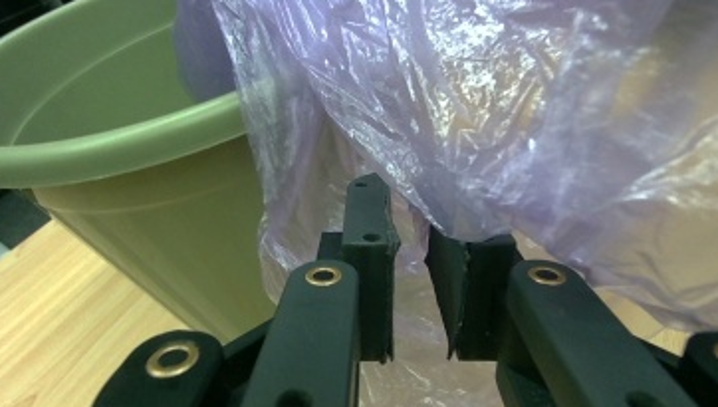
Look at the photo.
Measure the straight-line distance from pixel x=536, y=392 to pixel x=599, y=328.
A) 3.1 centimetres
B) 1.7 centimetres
B) 1.7 centimetres
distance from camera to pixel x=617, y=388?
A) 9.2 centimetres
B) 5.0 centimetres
B) 5.0 centimetres
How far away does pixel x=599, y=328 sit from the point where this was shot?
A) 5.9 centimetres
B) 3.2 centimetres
A) 5.9 centimetres
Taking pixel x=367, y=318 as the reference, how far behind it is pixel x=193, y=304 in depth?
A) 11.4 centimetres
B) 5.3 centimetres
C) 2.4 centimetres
A) 11.4 centimetres
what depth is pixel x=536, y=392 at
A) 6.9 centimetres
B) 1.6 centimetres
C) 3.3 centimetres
A) 6.9 centimetres
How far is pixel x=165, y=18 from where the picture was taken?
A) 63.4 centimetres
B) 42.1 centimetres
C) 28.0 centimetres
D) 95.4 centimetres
C) 28.0 centimetres
